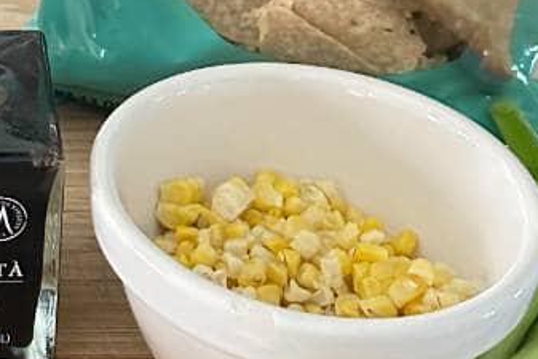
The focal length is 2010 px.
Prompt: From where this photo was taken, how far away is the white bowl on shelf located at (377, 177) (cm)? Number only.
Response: 69.9

